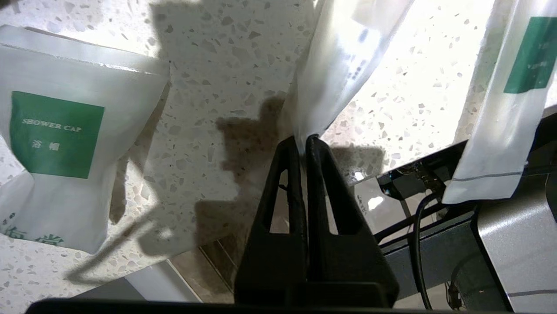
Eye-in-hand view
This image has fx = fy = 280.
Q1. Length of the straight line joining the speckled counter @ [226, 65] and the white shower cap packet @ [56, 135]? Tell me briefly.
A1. Looks like 0.070 m.

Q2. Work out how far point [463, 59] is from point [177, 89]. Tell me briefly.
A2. Roughly 0.130 m in a straight line.

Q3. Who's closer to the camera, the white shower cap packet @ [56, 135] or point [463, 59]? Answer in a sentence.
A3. The white shower cap packet @ [56, 135] is in front.

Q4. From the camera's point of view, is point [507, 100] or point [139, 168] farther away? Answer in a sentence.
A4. I think point [139, 168].

